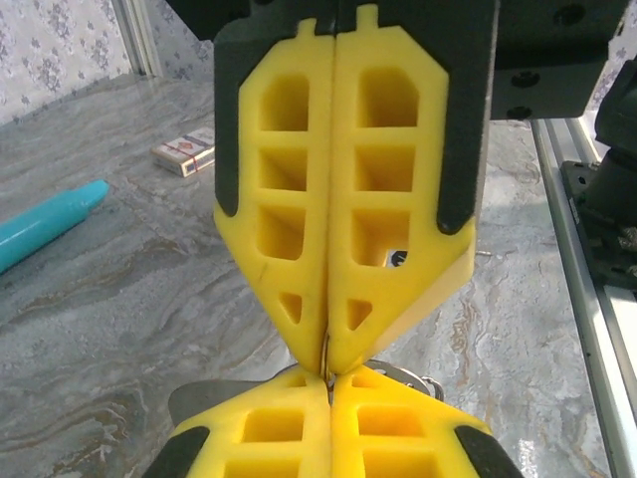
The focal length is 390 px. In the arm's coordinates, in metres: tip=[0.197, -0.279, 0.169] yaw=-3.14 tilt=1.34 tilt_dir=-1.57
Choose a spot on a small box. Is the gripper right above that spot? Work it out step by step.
Small box: at (189, 153)
Where the gripper would land: (328, 386)
Gap right in the picture ≈ -0.162 m
Gap up in the picture ≈ 0.360 m
Picture right, in the arm's axes = (cos(yaw), sin(yaw)) = (cos(-3.14), sin(-3.14)) = (-1.000, -0.002)
Picture up, in the arm's axes = (-sin(yaw), cos(yaw)) = (0.002, -1.000)
Move = gap right · picture right + gap up · picture up = -0.162 · (-1.000, -0.002) + 0.360 · (0.002, -1.000) = (0.163, -0.360) m
New position = tip + move = (0.197, -0.279) + (0.163, -0.360) = (0.360, -0.639) m
Distance to move = √(0.163² + (-0.360)²) = 0.395 m
Lined up (within 0.02 m)? 0.395 ≥ 0.02, so no
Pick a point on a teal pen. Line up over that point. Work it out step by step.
Teal pen: at (32, 229)
Where the gripper would land: (328, 386)
Gap right in the picture ≈ -0.260 m
Gap up in the picture ≈ 0.214 m
Picture right, in the arm's axes = (cos(yaw), sin(yaw)) = (cos(-3.14), sin(-3.14)) = (-1.000, -0.002)
Picture up, in the arm's axes = (-sin(yaw), cos(yaw)) = (0.002, -1.000)
Move = gap right · picture right + gap up · picture up = -0.260 · (-1.000, -0.002) + 0.214 · (0.002, -1.000) = (0.260, -0.213) m
New position = tip + move = (0.197, -0.279) + (0.260, -0.213) = (0.457, -0.492) m
Distance to move = √(0.260² + (-0.213)²) = 0.336 m
Lined up already (within 0.02 m)? 0.336 ≥ 0.02, so no
